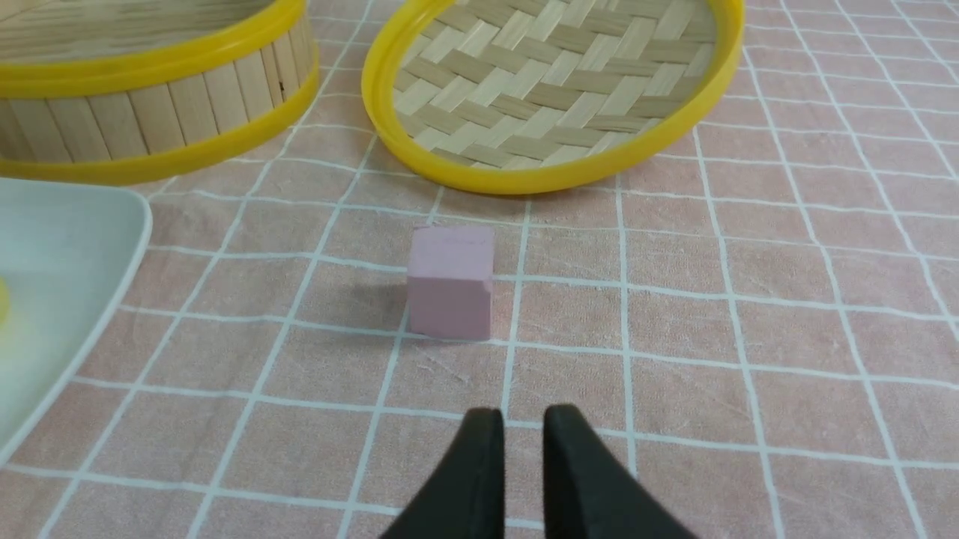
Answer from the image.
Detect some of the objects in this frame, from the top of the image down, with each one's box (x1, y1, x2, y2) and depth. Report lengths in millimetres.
1. yellow object: [362, 0, 745, 195], 453 mm
2. yellow object: [0, 0, 320, 186], 366 mm
3. yellow woven basket lid: [393, 0, 716, 170], 428 mm
4. white plate: [0, 178, 152, 466], 314 mm
5. pink cube: [407, 226, 494, 341], 271 mm

